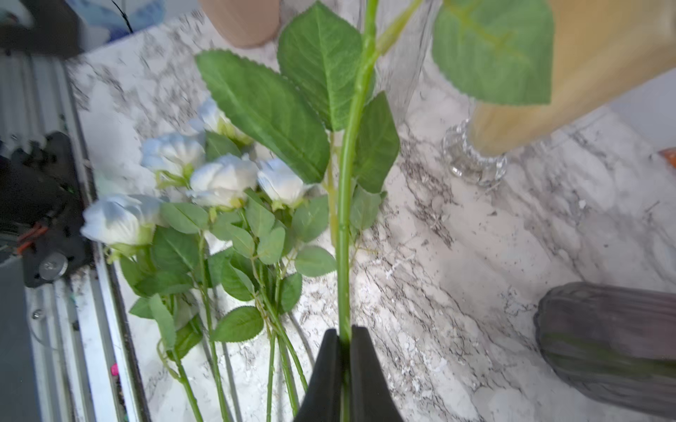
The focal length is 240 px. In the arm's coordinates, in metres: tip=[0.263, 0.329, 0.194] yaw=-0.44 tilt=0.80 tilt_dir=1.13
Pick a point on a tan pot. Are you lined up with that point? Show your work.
Tan pot: pixel (245, 21)
Spot straight below the gripper: (340, 314)
Offset right in the image ≈ -0.137 m
Offset up in the image ≈ 0.358 m
Image right, in the arm's axes = (cos(yaw), sin(yaw)) = (cos(-0.44), sin(-0.44)) = (0.905, -0.426)
Image up, in the arm's axes = (-sin(yaw), cos(yaw)) = (0.426, 0.905)
Move = offset right × image right + offset up × image up = -0.137 × (0.905, -0.426) + 0.358 × (0.426, 0.905) = (0.029, 0.382) m
New position = tip + move = (0.263, 0.329) + (0.029, 0.382) = (0.292, 0.711) m
Length of the move = √(0.029² + 0.382²) = 0.383 m
Lined up (within 0.02 m)? 0.383 ≥ 0.02, so no
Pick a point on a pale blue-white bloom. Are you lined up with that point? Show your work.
Pale blue-white bloom: pixel (221, 180)
Spot straight below the gripper: (340, 314)
Offset right in the image ≈ -0.128 m
Offset up in the image ≈ 0.126 m
Image right, in the arm's axes = (cos(yaw), sin(yaw)) = (cos(-0.44), sin(-0.44)) = (0.905, -0.426)
Image up, in the arm's axes = (-sin(yaw), cos(yaw)) = (0.426, 0.905)
Move = offset right × image right + offset up × image up = -0.128 × (0.905, -0.426) + 0.126 × (0.426, 0.905) = (-0.062, 0.169) m
New position = tip + move = (0.263, 0.329) + (-0.062, 0.169) = (0.201, 0.498) m
Length of the move = √((-0.062)² + 0.169²) = 0.180 m
Lined up (within 0.02 m)? 0.180 ≥ 0.02, so no
